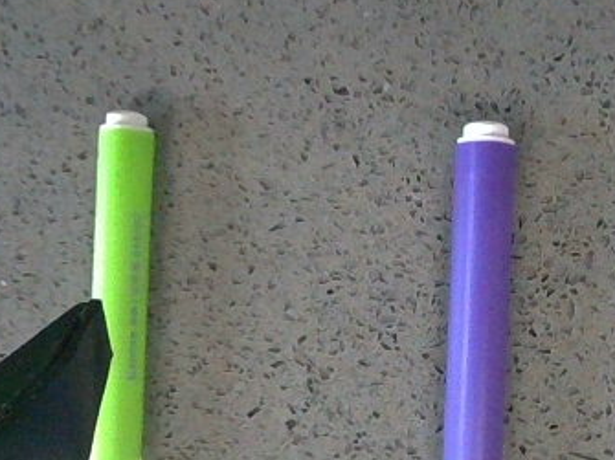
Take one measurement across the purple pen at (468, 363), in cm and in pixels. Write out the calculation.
True span ≈ 1.5 cm
Edges: (446, 363), (506, 365)
Span in pixels = √((506 − 446)² + (365 − 363)²) = 60 px
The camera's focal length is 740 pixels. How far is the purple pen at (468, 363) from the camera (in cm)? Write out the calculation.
Distance = focal length × true span / span in pixels = 740 × 1.5 / 60 = 18.5 cm
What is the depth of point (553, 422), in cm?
18.8
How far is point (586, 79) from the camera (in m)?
0.196
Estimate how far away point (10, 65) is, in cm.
22.5
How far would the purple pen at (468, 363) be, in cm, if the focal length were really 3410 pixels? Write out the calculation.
Distance = focal length × true span / span in pixels = 3410 × 1.5 / 60 = 85.2 cm
